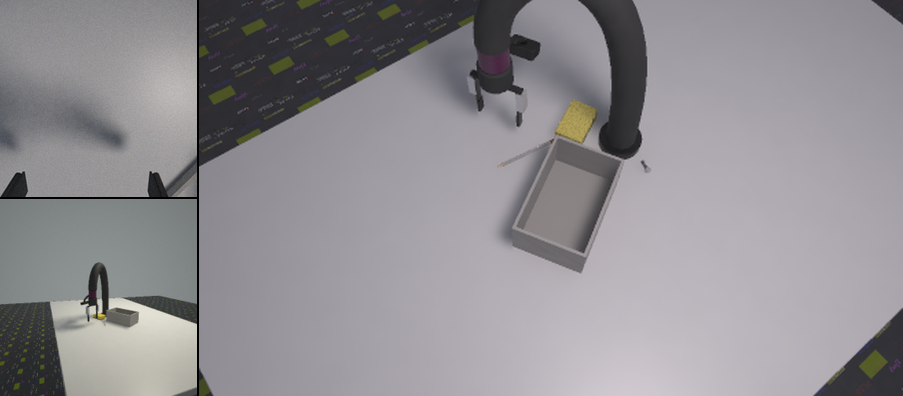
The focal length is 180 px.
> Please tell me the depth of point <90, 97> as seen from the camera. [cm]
~14.2 centimetres.
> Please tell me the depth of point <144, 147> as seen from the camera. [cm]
~15.6 centimetres.
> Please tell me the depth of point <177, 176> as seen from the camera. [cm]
~16.6 centimetres.
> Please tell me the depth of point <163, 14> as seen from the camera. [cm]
~12.4 centimetres.
